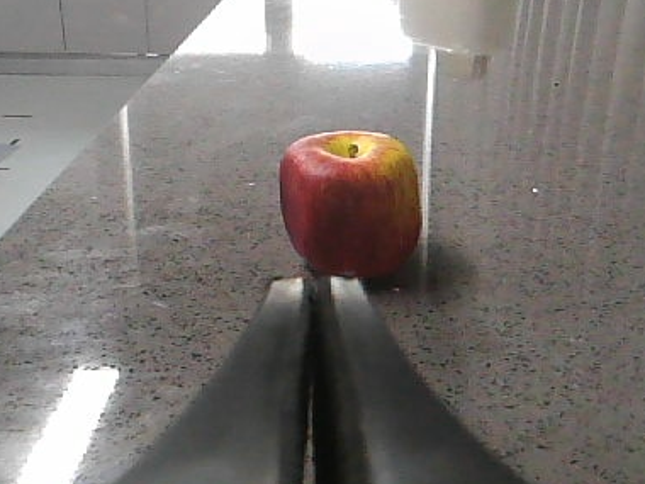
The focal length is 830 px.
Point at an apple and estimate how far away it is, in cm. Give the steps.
Pixel: (348, 184)
Endpoints: (282, 208), (418, 200)
Size in pixels = sqrt((418 - 282)^2 + (208 - 200)^2) = 136 px
Physical size: about 6.5 cm
Distance from the camera = focal length * physical size / size in pixels = 830 * 6.5 / 136 = 39.7 cm
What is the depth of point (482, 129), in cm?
63.2
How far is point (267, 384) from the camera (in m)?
0.089
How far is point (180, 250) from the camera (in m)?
0.435
